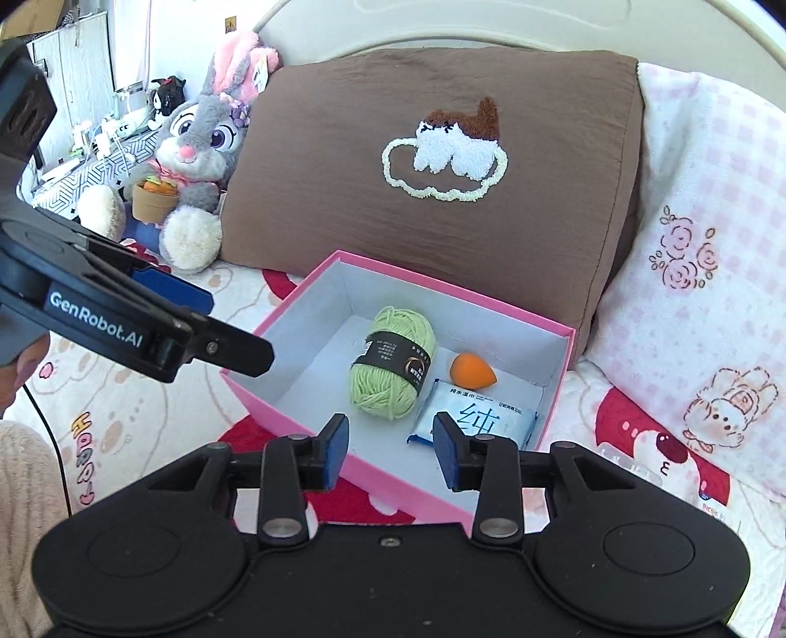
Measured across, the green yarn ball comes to 7.2 centimetres.
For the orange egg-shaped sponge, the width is 3.8 centimetres.
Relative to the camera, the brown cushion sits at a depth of 35.6 centimetres.
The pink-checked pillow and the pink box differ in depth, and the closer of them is the pink-checked pillow.
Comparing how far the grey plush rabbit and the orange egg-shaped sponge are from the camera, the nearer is the orange egg-shaped sponge.
